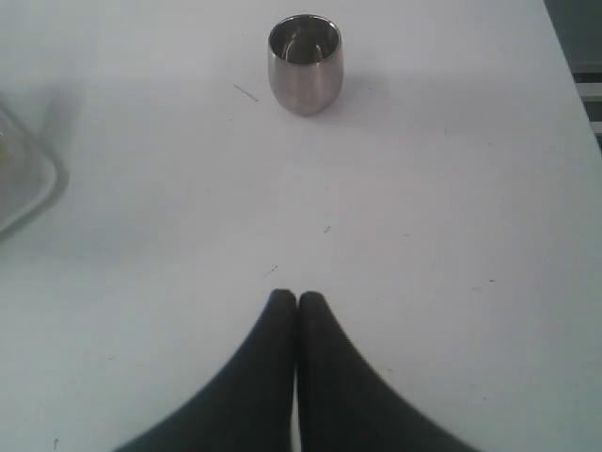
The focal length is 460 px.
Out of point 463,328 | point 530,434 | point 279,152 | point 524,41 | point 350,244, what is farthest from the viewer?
point 524,41

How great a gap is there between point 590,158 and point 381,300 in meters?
0.236

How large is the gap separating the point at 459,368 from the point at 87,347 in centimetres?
29.2

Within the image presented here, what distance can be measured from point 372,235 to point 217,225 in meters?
0.139

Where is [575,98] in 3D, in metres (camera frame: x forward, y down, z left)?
(0.459, -0.105, -0.270)

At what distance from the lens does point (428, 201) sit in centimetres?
41.8

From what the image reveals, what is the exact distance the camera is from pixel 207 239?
0.417m

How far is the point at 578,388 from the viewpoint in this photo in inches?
13.18

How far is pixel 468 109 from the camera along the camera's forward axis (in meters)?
0.464

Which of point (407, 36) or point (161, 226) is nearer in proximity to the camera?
point (161, 226)

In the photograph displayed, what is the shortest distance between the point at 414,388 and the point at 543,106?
11.82 inches

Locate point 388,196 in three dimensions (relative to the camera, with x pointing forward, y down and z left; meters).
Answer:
(0.424, -0.009, -0.081)

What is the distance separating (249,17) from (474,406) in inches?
18.50

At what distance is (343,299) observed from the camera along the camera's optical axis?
0.380 meters

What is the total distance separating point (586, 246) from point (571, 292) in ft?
0.147

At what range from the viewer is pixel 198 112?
492mm

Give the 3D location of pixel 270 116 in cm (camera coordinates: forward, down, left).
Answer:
(48.1, -9.3, 3.1)

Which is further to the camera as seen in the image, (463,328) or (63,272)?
(63,272)

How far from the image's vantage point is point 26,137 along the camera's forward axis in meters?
0.495

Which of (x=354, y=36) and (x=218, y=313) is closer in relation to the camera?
(x=218, y=313)

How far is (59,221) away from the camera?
43.9cm

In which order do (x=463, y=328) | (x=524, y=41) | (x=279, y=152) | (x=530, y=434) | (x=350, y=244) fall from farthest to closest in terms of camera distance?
1. (x=524, y=41)
2. (x=279, y=152)
3. (x=350, y=244)
4. (x=463, y=328)
5. (x=530, y=434)

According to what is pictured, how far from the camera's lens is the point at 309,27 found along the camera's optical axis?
44.8 cm
